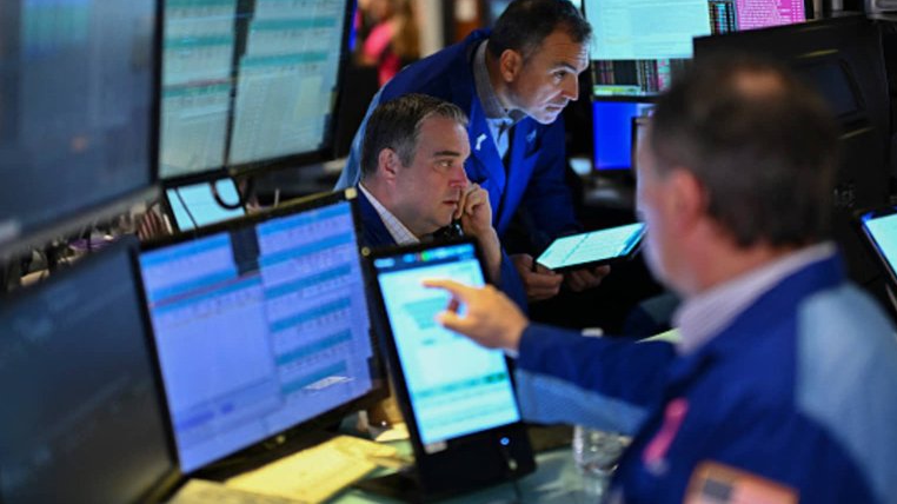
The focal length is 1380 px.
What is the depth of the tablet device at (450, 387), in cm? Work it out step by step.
Edges: (399, 246), (457, 497)
Actual size: about 36.3 cm
Size in the image = sqrt((457 - 399)^2 + (497 - 246)^2) = 258 px
Depth = focal length * actual size / size in the image = 1380 * 36.3 / 258 = 194.2 cm
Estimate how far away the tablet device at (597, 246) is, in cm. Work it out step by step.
Edges: (536, 259), (643, 238)
Actual size: about 24.2 cm
Size in the image = sqrt((643 - 536)^2 + (259 - 238)^2) = 109 px
Depth = focal length * actual size / size in the image = 1380 * 24.2 / 109 = 306.4 cm
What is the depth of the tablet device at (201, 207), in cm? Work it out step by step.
Edges: (170, 211), (238, 195)
Actual size: about 13.7 cm
Size in the image = sqrt((238 - 170)^2 + (211 - 195)^2) = 70 px
Depth = focal length * actual size / size in the image = 1380 * 13.7 / 70 = 270.1 cm
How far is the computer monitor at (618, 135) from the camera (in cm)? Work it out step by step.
Edges: (622, 101), (622, 170)
Actual size: about 20.1 cm
Size in the image = 170 - 101 = 69 px
Depth = focal length * actual size / size in the image = 1380 * 20.1 / 69 = 402.0 cm
